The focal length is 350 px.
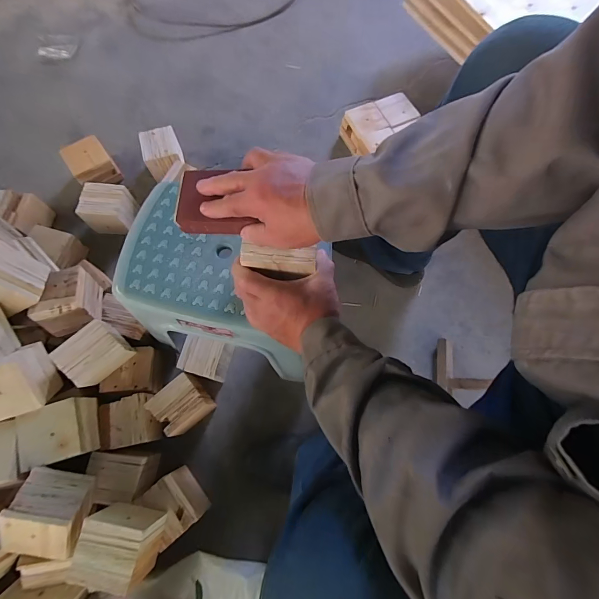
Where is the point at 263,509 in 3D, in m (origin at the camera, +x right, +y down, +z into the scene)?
(-0.066, 0.385, 0.643)

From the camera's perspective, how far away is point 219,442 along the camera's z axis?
0.718 meters

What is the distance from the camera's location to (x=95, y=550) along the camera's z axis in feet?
1.715

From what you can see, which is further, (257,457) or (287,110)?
(287,110)

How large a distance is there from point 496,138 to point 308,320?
0.252m

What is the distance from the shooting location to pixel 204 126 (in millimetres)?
982

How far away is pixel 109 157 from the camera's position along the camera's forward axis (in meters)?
0.903

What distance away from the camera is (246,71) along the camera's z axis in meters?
1.055

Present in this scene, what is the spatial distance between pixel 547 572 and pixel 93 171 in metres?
1.035

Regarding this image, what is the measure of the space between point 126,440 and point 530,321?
2.248 ft

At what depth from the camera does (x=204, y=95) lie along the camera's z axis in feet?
3.287

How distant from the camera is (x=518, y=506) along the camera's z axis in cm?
19.4

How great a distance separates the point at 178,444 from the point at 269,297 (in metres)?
0.480

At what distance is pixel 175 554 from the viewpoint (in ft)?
2.115

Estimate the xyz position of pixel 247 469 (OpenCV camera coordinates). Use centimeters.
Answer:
(-10.2, 33.2, 68.4)

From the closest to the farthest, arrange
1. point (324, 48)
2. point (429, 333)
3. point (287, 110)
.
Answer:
point (429, 333) < point (287, 110) < point (324, 48)

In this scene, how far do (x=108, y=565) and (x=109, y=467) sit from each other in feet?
0.536

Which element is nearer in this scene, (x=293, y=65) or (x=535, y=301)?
(x=535, y=301)

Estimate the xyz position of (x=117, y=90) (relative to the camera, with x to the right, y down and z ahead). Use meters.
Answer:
(-0.504, -0.580, 0.959)

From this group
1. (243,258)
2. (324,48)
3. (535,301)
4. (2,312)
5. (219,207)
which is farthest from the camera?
(324,48)

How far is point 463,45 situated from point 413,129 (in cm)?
86.1

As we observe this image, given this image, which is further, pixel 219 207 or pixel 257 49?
pixel 257 49

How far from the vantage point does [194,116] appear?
982 millimetres
